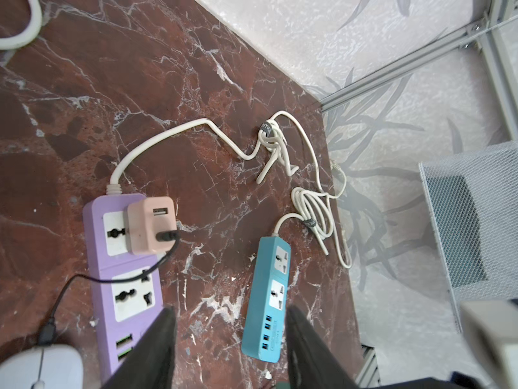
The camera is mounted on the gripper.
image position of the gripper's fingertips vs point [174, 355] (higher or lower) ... higher
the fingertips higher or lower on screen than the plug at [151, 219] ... lower
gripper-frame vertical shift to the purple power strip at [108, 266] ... down 4.3 cm
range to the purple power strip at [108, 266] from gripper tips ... 13.0 cm
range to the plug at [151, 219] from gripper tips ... 9.7 cm
